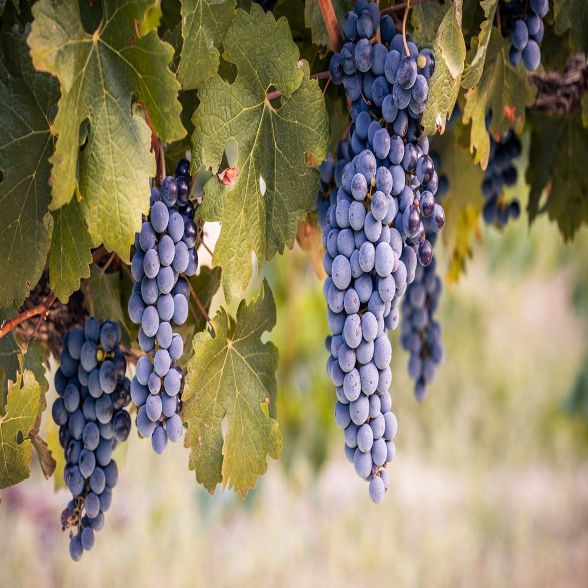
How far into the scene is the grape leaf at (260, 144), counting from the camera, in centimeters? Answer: 59.8
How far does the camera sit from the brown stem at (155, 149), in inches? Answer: 23.1
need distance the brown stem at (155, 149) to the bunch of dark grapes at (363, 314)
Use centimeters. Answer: 14.0
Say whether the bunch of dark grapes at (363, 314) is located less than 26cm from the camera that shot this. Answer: no
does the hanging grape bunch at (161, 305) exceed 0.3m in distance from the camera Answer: yes
